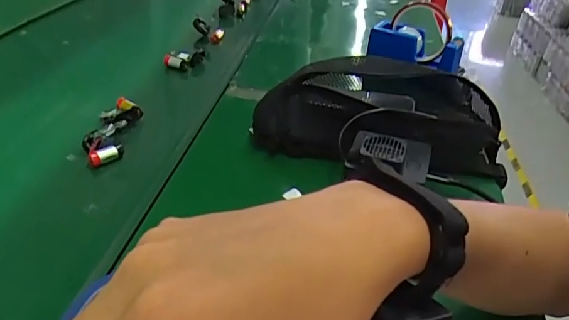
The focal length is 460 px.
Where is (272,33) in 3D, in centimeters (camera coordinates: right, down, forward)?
(-2.4, -26.3, 94.7)

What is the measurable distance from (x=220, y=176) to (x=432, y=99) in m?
0.290

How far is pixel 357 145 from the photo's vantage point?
0.458 metres

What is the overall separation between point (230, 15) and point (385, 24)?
1.301ft

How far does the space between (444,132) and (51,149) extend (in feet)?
1.408

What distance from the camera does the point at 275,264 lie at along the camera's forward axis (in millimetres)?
146

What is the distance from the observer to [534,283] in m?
0.273

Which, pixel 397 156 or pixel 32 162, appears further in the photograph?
pixel 32 162

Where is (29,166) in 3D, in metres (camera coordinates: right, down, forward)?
(-0.266, 0.007, 0.477)

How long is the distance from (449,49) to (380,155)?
0.961 feet

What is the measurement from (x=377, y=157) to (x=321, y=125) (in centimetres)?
11.5

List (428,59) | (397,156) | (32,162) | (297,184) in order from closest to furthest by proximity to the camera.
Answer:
(397,156), (32,162), (297,184), (428,59)

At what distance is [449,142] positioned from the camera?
1.664ft

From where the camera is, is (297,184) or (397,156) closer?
(397,156)

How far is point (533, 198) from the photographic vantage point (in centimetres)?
177.1

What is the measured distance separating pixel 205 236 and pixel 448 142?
411 millimetres

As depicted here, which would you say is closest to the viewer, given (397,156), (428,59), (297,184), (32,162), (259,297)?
(259,297)

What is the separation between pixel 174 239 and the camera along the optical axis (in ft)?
0.510

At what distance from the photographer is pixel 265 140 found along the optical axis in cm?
51.7

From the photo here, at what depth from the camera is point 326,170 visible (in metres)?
0.541

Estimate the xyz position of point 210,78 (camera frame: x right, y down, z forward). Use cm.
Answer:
(-11.6, -12.9, 71.9)

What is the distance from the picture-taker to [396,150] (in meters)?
0.431

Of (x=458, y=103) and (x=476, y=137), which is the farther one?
(x=458, y=103)
